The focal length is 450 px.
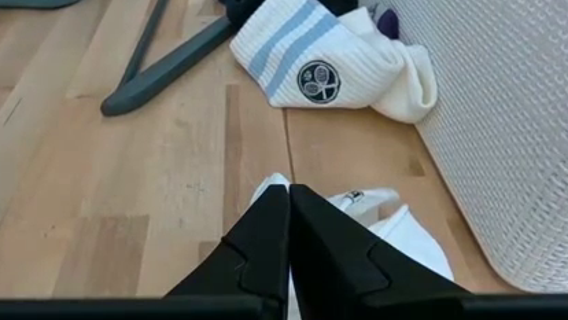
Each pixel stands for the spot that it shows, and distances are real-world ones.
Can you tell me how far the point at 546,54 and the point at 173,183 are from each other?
0.215 metres

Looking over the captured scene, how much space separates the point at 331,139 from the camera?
1.067 ft

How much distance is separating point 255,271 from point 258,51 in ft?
1.046

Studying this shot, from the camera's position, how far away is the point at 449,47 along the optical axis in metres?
0.259

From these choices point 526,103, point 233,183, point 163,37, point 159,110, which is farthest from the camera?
point 163,37

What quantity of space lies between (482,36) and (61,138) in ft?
0.923

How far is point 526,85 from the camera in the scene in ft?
0.635

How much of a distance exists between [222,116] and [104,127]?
8.9 cm

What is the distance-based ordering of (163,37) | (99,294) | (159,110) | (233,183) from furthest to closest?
(163,37) > (159,110) > (233,183) > (99,294)

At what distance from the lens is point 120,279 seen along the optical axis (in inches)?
9.36

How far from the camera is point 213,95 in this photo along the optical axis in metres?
0.360

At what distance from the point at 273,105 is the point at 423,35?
12.1 centimetres

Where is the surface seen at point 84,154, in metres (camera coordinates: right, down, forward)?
(-0.141, -0.004, 0.305)

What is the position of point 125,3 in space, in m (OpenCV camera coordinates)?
(-0.178, -0.176, 0.480)

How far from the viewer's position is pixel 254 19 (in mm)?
369

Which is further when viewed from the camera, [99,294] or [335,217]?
[99,294]

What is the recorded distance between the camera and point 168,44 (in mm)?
417

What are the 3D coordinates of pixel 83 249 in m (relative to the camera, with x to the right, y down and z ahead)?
(-0.115, 0.051, 0.250)

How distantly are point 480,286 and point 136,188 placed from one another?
0.684 feet

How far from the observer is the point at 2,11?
461 millimetres

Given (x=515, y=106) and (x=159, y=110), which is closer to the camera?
(x=515, y=106)

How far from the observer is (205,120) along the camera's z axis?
336 millimetres

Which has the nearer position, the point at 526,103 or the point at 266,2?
the point at 526,103
